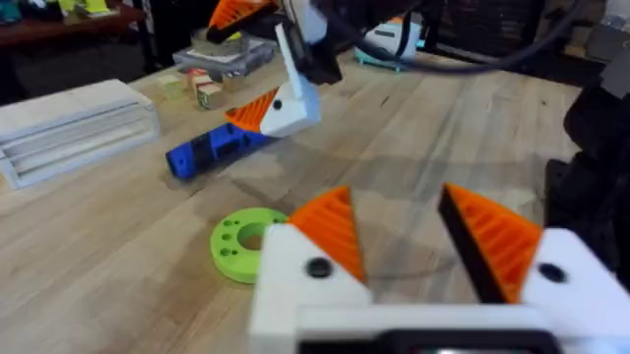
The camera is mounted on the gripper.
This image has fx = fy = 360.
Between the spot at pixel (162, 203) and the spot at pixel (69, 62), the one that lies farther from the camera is the spot at pixel (69, 62).
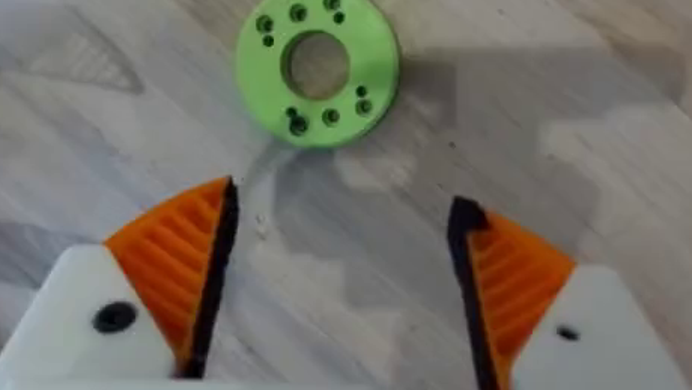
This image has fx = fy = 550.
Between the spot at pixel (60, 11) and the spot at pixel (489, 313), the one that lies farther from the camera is the spot at pixel (60, 11).
